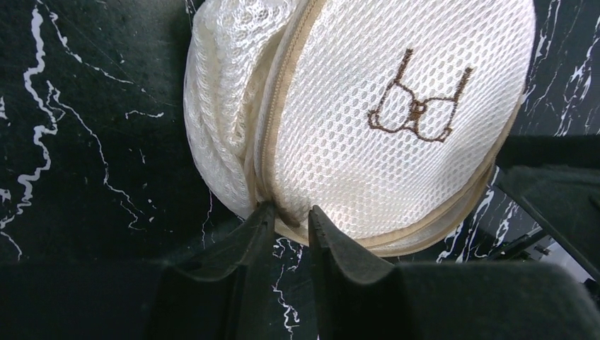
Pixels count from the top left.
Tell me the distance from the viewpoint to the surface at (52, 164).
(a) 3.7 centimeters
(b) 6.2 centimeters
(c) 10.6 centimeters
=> c
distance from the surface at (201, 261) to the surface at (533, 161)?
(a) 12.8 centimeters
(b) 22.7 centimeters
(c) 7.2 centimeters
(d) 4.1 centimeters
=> b
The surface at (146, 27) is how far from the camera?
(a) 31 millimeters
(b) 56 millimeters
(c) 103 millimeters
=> c
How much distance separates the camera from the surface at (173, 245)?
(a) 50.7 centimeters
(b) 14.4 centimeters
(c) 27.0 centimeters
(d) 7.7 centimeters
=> b
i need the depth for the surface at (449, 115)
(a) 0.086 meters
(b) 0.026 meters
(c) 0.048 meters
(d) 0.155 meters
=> d
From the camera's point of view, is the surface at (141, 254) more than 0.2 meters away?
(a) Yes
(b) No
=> b
